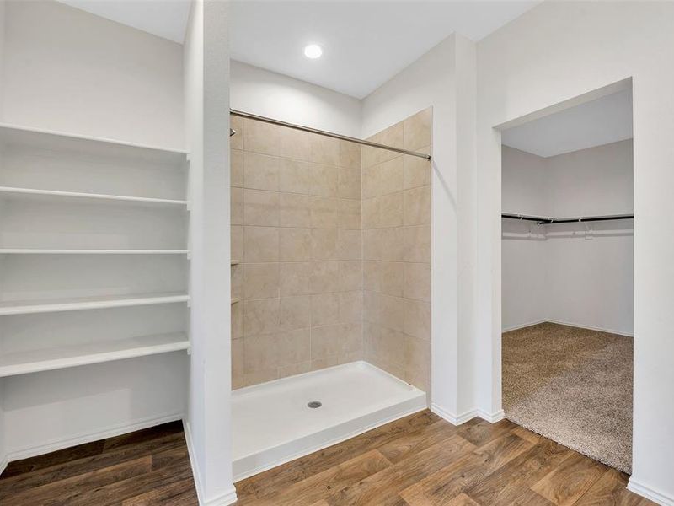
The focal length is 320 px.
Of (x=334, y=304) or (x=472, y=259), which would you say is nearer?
(x=472, y=259)

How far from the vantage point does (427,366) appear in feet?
7.93

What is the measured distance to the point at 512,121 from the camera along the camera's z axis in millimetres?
2103

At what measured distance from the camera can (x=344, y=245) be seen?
9.81 feet

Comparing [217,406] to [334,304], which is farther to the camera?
[334,304]

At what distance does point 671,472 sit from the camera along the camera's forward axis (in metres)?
1.45

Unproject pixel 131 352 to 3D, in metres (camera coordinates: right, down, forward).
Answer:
(-1.17, 0.56, 1.84)

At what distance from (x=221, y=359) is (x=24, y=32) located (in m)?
2.16

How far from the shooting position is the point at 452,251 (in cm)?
224

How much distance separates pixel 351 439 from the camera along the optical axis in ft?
6.59

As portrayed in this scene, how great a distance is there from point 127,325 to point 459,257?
2.23 metres

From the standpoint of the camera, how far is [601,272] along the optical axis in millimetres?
4346

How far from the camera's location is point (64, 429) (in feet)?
6.35

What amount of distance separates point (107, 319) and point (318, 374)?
1659 millimetres

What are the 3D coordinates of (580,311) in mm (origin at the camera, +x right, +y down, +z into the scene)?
(3429, 827, 4565)

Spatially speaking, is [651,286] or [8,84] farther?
[8,84]

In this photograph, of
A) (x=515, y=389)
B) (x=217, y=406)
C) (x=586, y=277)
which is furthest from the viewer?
(x=586, y=277)

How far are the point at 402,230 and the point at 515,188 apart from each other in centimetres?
271

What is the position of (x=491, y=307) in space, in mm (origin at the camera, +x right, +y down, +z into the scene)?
(1057, 372, 2212)

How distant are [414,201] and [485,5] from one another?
4.18 feet

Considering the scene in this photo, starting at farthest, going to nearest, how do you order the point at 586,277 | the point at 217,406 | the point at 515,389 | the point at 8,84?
1. the point at 586,277
2. the point at 515,389
3. the point at 8,84
4. the point at 217,406

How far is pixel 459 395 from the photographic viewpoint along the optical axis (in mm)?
2201

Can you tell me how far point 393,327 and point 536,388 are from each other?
1246 mm
